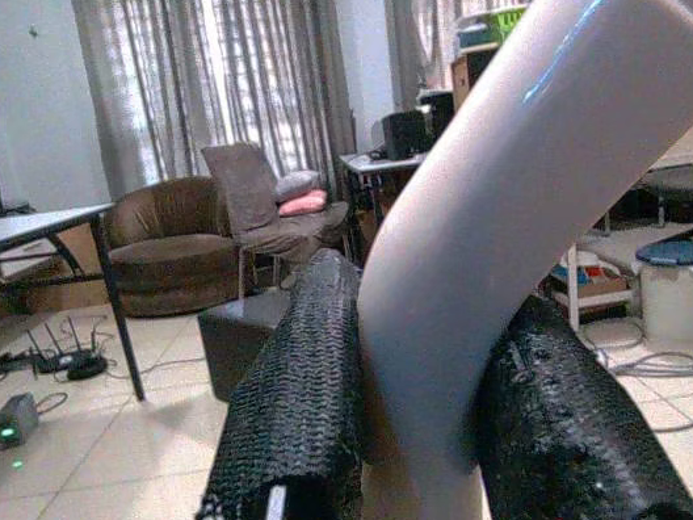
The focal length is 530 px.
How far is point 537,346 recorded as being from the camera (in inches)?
2.62

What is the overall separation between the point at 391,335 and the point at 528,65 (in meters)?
0.039

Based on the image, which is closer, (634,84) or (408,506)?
(634,84)

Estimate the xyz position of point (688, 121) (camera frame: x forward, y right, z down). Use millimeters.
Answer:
(64, 43, -17)

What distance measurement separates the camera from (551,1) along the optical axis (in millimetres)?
68

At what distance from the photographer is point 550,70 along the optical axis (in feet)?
0.206

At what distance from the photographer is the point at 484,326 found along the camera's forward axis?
6.8cm

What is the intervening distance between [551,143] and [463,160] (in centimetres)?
1.2

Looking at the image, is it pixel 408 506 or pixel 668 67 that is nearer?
pixel 668 67

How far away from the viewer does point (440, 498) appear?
7.8cm

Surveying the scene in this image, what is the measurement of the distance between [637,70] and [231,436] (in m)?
0.062

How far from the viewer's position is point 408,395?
7.3 centimetres

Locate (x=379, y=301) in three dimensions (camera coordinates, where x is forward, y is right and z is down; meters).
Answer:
(0.075, 0.005, 0.006)

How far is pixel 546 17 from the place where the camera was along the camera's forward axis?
0.066m

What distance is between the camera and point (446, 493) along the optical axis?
78 millimetres

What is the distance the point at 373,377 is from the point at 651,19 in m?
0.057

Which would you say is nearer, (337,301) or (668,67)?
(668,67)

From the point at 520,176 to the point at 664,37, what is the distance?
0.073 ft

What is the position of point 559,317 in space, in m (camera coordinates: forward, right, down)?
(0.077, 0.031, 0.008)

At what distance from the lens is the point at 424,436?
0.074 m
